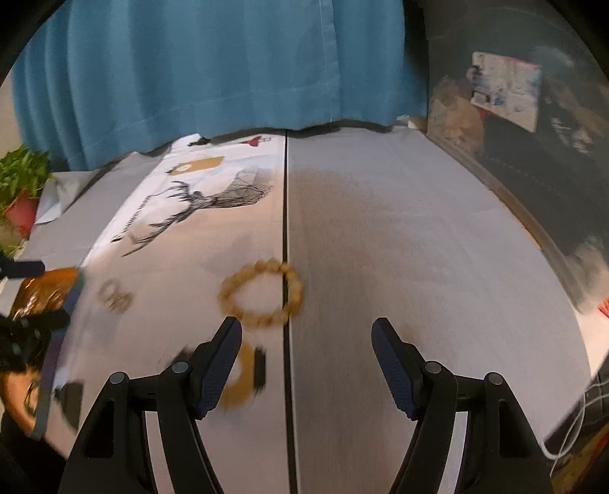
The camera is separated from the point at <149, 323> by 17.5 cm.
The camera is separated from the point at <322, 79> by 37.4 cm.
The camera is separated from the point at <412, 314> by 17.5 cm.
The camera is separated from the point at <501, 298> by 17.1 cm.
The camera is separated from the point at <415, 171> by 34.7 cm.
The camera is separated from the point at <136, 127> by 42.9 cm.
